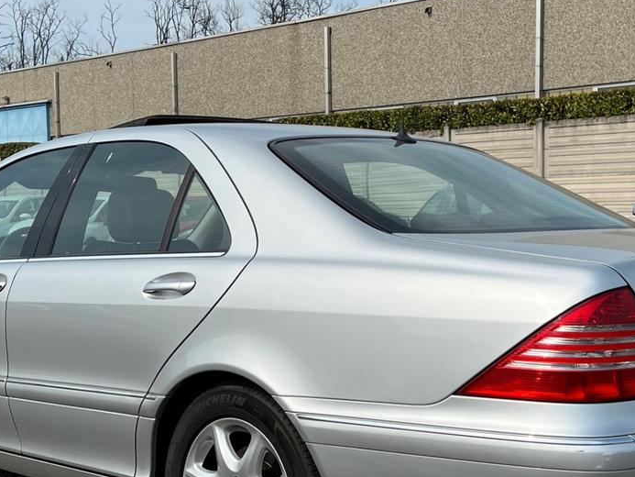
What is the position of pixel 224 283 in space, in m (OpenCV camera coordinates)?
(-0.28, 0.14, 3.32)

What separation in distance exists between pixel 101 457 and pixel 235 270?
0.87 meters

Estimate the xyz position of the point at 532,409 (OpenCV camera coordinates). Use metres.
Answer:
(0.54, 0.43, 2.69)

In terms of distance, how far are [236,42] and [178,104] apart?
308cm

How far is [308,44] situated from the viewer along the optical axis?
2959cm

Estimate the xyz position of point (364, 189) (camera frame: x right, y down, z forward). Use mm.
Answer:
(151, -158, 3508)

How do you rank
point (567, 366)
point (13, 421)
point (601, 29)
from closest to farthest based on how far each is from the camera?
point (567, 366) → point (13, 421) → point (601, 29)

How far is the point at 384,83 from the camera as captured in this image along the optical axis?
27.8 m

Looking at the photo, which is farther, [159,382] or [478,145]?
[478,145]

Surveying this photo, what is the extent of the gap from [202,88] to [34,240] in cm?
2912

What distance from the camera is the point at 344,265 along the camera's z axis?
3098 millimetres

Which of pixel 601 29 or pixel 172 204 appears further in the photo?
pixel 601 29

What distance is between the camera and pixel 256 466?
10.5 feet

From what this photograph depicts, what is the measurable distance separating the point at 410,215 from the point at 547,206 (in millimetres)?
714

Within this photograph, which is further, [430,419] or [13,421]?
[13,421]

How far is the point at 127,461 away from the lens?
356 cm

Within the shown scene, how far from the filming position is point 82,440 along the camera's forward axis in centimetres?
372

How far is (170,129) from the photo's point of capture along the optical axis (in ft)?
12.8

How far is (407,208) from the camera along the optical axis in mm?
3389

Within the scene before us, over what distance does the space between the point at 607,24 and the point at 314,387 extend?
21866 millimetres

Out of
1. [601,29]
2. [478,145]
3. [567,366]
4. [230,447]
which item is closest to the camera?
[567,366]

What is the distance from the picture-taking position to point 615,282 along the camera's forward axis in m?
2.74

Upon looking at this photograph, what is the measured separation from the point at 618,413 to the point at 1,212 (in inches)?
106
